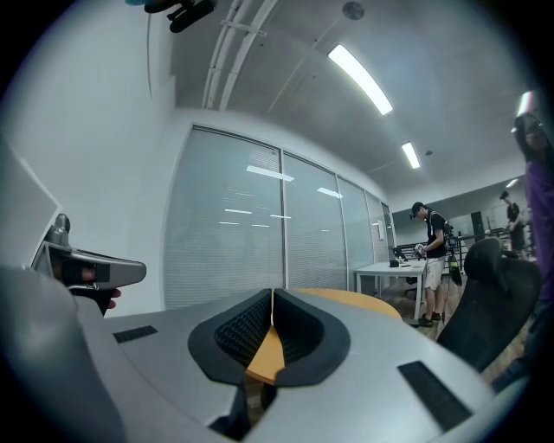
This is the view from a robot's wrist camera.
### If I'm looking through this camera, how far away is the spot at pixel (375, 156), in feet? Round it.
The estimated depth of the spot at pixel (375, 156) from the camera is 10 feet.

### If I'm looking through this camera, how far away is the spot at pixel (383, 247), in feet? Round it.
The estimated depth of the spot at pixel (383, 247) from the camera is 9 feet.

### If I'm looking through this camera, how far away is the spot at pixel (363, 188), in feet? Round it.
The estimated depth of the spot at pixel (363, 188) from the camera is 8 feet.

### If I'm looking through this camera, how far away is the spot at pixel (263, 170), in feet? Round it.
The estimated depth of the spot at pixel (263, 170) from the camera is 5 feet.

### If I'm looking through this camera, how far away is the spot at pixel (230, 150), in feet? Round it.
The estimated depth of the spot at pixel (230, 150) from the camera is 4 feet.

